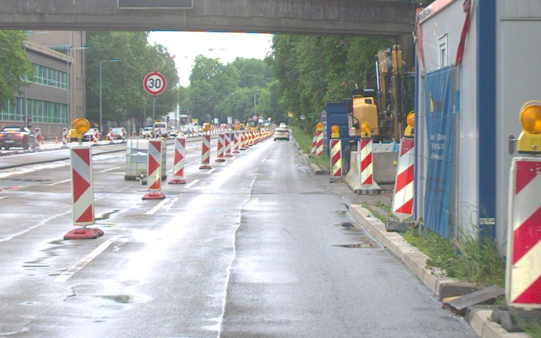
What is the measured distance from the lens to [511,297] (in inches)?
455

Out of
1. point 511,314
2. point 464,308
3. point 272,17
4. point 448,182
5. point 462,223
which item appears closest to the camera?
point 511,314

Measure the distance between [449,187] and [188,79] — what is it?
80.1ft

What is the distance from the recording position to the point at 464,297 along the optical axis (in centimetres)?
1376

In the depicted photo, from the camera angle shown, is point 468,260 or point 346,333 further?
point 468,260

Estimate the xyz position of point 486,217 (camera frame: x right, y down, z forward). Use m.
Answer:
(2.02, 0.45, 14.76)

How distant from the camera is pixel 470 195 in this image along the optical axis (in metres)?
15.7

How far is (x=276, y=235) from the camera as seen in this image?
22071 mm

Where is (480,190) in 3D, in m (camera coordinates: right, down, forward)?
(2.05, 0.21, 15.43)

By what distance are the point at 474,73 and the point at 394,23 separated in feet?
121

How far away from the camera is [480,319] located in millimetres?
11948

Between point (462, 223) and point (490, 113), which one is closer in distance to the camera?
point (490, 113)

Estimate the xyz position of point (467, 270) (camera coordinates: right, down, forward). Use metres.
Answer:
(1.81, 0.92, 14.47)

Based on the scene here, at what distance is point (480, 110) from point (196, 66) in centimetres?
2617

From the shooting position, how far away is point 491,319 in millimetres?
11527

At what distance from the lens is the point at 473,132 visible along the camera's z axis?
15.6 metres

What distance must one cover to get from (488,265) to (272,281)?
2471 mm

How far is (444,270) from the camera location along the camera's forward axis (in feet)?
47.5

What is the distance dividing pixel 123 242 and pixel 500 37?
7.84 meters

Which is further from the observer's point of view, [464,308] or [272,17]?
[272,17]

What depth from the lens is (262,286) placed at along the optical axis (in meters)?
15.1

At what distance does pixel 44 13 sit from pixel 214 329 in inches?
1616

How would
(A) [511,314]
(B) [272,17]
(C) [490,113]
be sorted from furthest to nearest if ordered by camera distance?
(B) [272,17] → (C) [490,113] → (A) [511,314]
